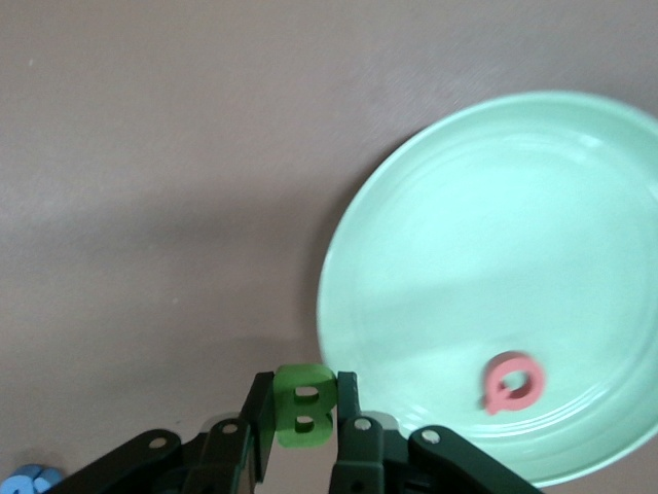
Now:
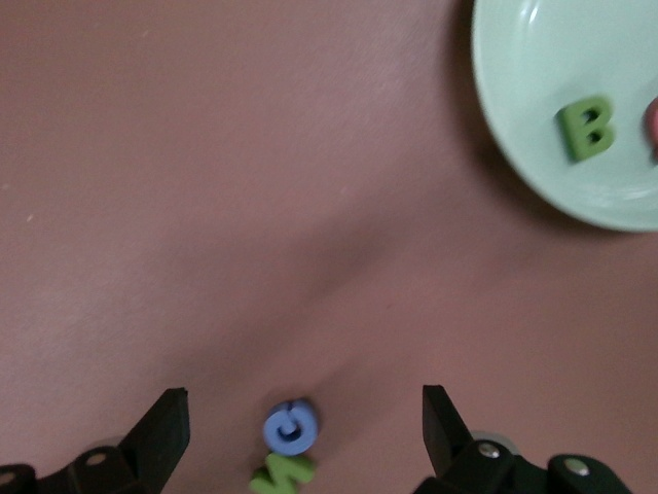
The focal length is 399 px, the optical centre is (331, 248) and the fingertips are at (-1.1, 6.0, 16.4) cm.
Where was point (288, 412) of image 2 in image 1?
[33, 480]
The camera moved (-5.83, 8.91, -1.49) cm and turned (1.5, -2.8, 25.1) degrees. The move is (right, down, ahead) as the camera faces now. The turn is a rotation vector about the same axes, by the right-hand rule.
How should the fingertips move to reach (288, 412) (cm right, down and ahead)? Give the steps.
In image 1: (33, 480)
Lens distortion: small
With the camera's turn undone = (33, 480) rotated by (-1.5, 2.8, -25.1) degrees = (182, 587)
Shift in y = 587 − 412 = 175 px
Pixels from centre = 587 − 248 = 339 px
Depth = (focal length × move down − pixels from centre × move ahead) ÷ shift = (399 × 8.91 − 339 × (-1.49)) ÷ 175 = (3555.09 − (-505.11)) ÷ 175 = 4060.2 ÷ 175 = 23.2 cm
Right of the camera = (x − centre x) × depth ÷ focal length = (288 − 331) × 23.2 ÷ 399 = -2.5 cm
Down from the camera = (y − centre y) × depth ÷ focal length = (412 − 248) × 23.2 ÷ 399 = 9.5 cm
From the fingertips = (right, down, depth) − fingertips = (-2.5, 9.5, 23.2) − (-1.1, 6.0, 16.4) = (-1.4, 3.5, 6.8) cm
Between the fingers? no
